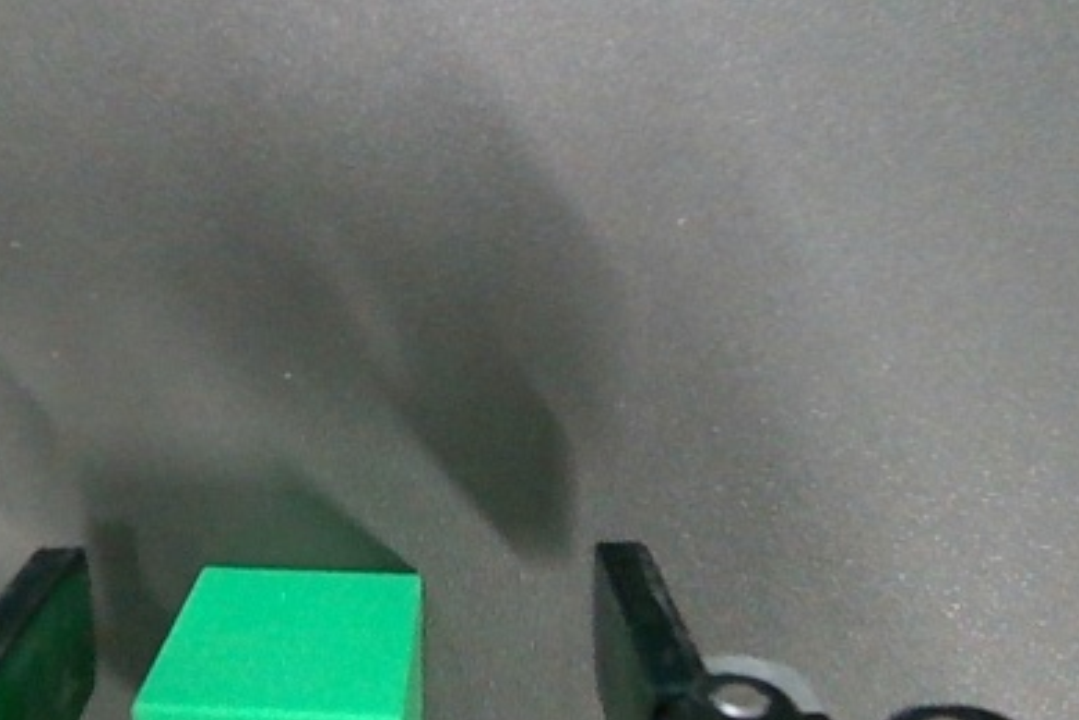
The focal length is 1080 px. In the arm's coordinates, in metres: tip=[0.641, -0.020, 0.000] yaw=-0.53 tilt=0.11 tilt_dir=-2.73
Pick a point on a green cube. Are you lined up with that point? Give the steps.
Green cube: pixel (278, 713)
Spot straight below the gripper: (345, 633)
Offset right in the picture ≈ -0.005 m
Offset up in the picture ≈ 0.006 m, ignoring height (the point only appears below the landing spot because of the viewpoint)
Picture right, in the arm's axes = (cos(yaw), sin(yaw)) = (cos(-0.53), sin(-0.53)) = (0.863, -0.506)
Picture up, in the arm's axes = (-sin(yaw), cos(yaw)) = (0.506, 0.863)
Move = offset right · picture right + offset up · picture up = -0.005 · (0.863, -0.506) + 0.006 · (0.506, 0.863) = (-0.001, 0.008) m
Goal = tip + move = (0.641, -0.020) + (-0.001, 0.008) = (0.640, -0.012) m
Distance to move = √((-0.001)² + 0.008²) = 0.008 m
Lined up (within 0.02 m)? 0.008 < 0.02, so yes
